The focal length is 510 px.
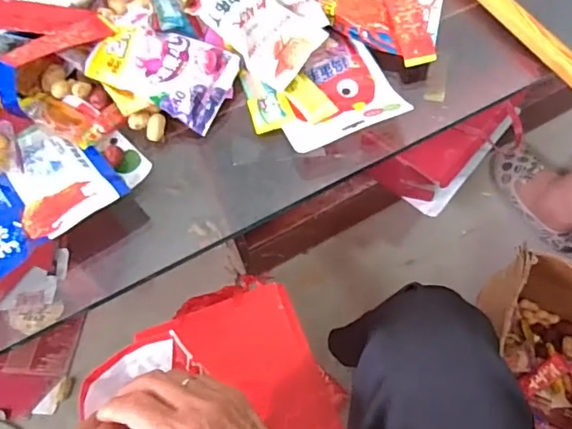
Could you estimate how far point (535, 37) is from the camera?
512mm

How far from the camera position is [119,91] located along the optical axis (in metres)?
0.505

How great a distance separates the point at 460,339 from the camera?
371mm

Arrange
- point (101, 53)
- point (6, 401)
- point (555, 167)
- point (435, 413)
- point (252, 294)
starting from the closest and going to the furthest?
point (435, 413) → point (101, 53) → point (252, 294) → point (6, 401) → point (555, 167)

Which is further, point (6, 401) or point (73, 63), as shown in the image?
point (6, 401)

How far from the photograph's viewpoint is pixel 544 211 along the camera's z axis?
2.883ft

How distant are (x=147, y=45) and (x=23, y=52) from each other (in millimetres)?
106

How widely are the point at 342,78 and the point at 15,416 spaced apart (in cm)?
75.3

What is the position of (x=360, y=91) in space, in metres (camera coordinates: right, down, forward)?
(0.079, -0.124, 0.512)

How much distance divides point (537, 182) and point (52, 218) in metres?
0.800

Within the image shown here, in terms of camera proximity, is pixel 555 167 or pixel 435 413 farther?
pixel 555 167

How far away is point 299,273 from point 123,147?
19.90 inches

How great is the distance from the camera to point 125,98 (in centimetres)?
50.6

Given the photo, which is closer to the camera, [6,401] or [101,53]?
[101,53]

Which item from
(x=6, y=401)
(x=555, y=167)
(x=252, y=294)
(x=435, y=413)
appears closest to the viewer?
(x=435, y=413)

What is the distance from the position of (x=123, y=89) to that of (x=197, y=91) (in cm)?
6.6

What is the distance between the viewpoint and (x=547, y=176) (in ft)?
2.890

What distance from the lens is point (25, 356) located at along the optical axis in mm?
920

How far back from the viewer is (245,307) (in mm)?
694

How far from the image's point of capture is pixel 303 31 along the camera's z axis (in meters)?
0.518

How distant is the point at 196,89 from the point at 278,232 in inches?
15.89

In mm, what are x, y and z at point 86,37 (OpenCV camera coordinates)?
(-181, -166, 514)

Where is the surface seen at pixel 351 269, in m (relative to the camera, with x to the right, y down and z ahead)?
(0.129, 0.103, 0.949)
